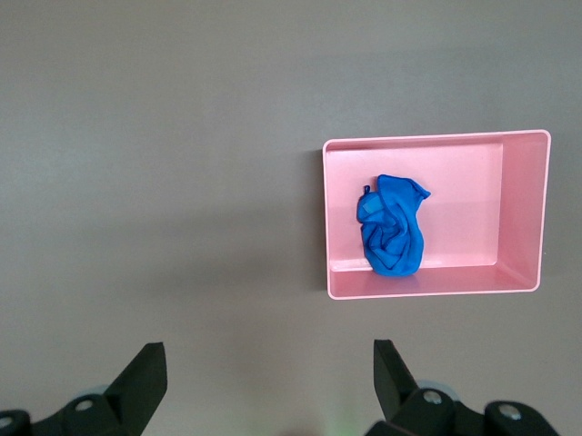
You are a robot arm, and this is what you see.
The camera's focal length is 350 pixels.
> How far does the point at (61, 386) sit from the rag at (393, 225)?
70.9 cm.
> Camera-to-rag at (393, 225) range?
58.9 cm.
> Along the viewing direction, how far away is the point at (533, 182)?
52.0 cm.
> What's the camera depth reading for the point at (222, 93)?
58.1 cm.
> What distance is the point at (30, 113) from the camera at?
59.6 cm.
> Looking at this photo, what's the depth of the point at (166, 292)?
64.6 cm.
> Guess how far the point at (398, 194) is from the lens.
57.3 cm.
